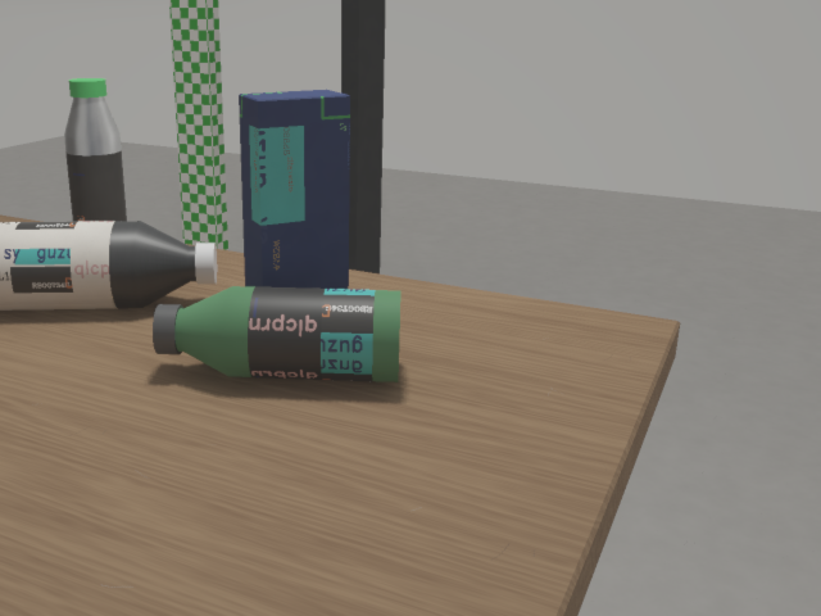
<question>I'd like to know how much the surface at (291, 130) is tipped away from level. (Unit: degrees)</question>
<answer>90 degrees.</answer>
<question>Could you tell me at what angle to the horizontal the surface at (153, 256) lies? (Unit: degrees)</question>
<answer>63 degrees.</answer>
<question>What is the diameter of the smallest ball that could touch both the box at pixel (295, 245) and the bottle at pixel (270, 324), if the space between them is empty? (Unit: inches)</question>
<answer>0.2 inches.</answer>
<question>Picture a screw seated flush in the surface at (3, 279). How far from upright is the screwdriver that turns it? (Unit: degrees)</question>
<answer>89 degrees.</answer>
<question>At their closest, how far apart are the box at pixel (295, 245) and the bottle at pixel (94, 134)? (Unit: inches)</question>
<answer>9.0 inches.</answer>
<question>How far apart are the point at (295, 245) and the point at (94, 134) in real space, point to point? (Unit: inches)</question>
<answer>10.7 inches.</answer>
